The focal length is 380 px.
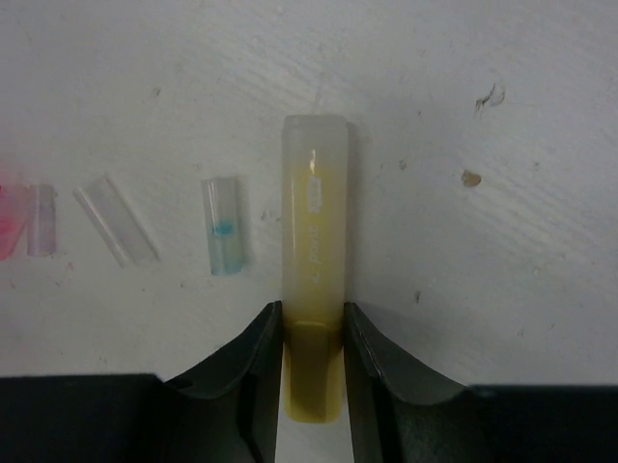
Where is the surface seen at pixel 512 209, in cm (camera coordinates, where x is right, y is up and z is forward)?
(6.8, 1.0, 13.1)

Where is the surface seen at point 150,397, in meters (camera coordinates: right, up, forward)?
(-0.017, -0.016, 0.038)

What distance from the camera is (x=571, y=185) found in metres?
0.125

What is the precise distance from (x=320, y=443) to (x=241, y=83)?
0.155m

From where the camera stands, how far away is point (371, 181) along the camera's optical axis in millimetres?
140

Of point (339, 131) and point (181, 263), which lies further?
point (181, 263)

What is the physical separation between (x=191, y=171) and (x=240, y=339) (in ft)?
0.267

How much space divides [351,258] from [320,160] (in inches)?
1.64

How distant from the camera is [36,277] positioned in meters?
0.187

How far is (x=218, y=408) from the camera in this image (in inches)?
2.33

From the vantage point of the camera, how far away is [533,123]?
124 mm

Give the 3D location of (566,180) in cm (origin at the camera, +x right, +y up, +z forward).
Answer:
(8.3, 1.9, 12.5)

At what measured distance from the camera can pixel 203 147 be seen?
0.503 feet

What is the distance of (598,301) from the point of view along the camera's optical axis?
0.130 meters

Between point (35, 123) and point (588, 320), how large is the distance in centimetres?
24.1

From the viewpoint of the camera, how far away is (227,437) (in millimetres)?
64

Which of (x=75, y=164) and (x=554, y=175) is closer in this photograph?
(x=554, y=175)

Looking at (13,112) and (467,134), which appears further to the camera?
(13,112)

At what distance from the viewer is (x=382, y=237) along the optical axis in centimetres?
14.3

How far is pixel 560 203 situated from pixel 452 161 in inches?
1.51

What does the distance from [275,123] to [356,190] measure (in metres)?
0.040
